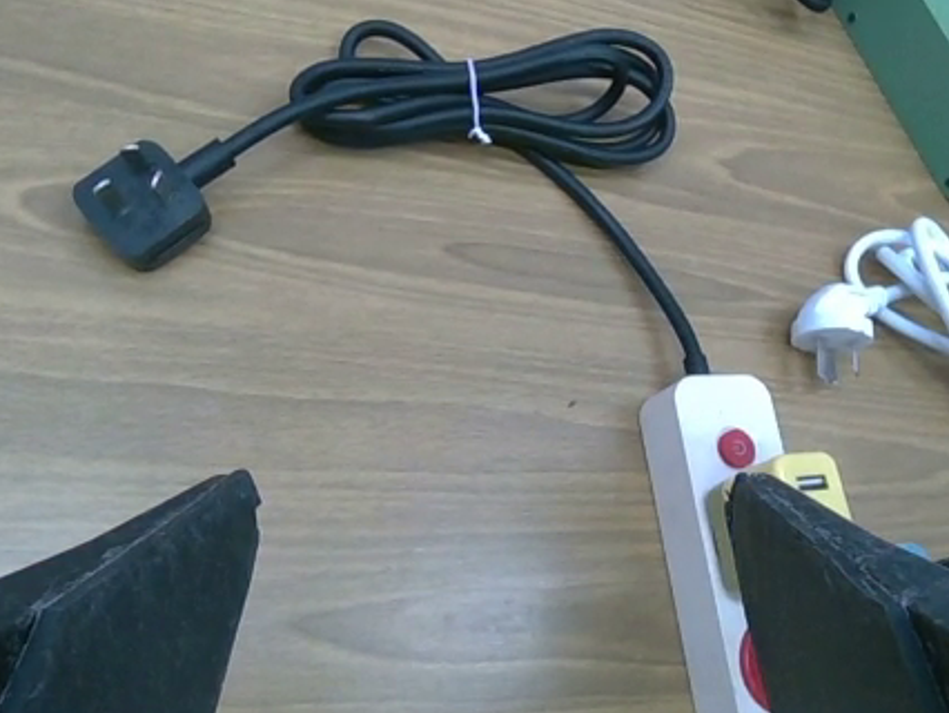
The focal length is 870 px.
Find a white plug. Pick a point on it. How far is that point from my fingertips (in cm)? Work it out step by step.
Where the fingertips would meet: at (493, 490), depth ≈ 14.9 cm
White plug: at (829, 328), depth ≈ 37.7 cm
Forward = object depth - fingertip depth = 37.7 - 14.9 = 22.8 cm
Right of the fingertips ≈ 13.7 cm
Down from the fingertips ≈ -4.5 cm
Distance = sqrt(forward^2 + right^2 + down^2) = sqrt(22.8^2 + 13.7^2 + (-4.5)^2) = 27.0 cm
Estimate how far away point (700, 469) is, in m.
0.327
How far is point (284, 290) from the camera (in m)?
0.323
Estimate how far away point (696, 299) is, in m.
0.391
